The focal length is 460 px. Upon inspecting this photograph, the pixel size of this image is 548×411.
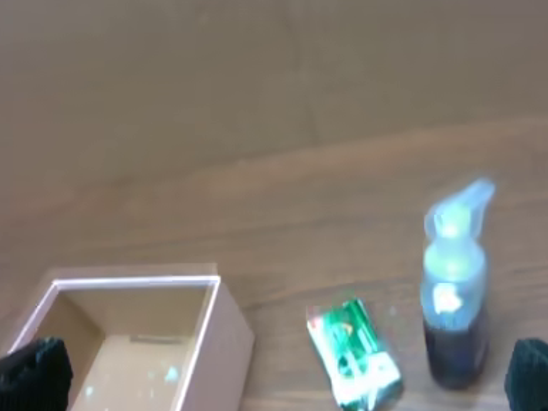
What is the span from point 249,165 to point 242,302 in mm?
249

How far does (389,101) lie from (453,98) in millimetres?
83

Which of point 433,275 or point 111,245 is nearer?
point 433,275

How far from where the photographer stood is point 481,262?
0.314 metres

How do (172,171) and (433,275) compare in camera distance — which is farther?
(172,171)

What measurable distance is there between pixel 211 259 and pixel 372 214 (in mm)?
203

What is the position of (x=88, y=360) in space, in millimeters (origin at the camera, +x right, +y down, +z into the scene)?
(-198, 166, 500)

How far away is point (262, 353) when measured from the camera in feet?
1.498

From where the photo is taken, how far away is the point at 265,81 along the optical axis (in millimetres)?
617

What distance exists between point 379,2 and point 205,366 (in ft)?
1.424

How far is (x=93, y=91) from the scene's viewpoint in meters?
0.662

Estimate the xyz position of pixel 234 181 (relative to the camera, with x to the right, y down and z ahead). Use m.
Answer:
(-0.058, -0.036, 0.675)

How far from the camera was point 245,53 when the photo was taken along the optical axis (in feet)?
1.944

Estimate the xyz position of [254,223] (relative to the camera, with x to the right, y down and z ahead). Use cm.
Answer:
(-2.5, 2.4, 59.8)

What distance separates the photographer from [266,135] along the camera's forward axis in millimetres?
680

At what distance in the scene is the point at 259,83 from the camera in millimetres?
620

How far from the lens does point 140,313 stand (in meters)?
0.477

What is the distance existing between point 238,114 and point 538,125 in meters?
0.398

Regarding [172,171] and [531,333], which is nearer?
[531,333]

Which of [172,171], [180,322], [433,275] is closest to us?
[433,275]

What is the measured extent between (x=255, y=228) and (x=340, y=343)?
221 mm

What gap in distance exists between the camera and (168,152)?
0.724 meters

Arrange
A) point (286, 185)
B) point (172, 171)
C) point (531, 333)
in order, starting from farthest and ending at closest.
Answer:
point (172, 171), point (286, 185), point (531, 333)
